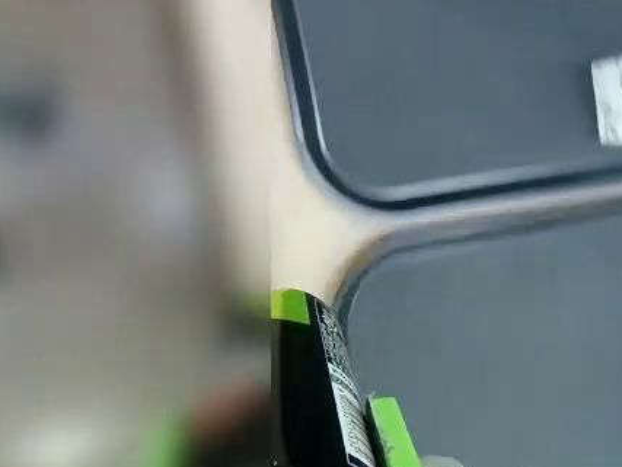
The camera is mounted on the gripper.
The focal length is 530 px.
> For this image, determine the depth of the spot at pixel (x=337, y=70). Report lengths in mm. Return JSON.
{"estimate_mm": 308}
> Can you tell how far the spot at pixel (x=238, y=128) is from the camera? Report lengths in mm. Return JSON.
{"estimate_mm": 310}
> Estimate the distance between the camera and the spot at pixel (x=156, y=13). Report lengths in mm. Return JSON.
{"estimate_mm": 291}
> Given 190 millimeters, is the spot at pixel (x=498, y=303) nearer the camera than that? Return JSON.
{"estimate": false}
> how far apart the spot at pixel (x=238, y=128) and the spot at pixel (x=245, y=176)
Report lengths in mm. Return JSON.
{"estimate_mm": 29}
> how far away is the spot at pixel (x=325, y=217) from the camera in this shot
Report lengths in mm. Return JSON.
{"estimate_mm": 325}
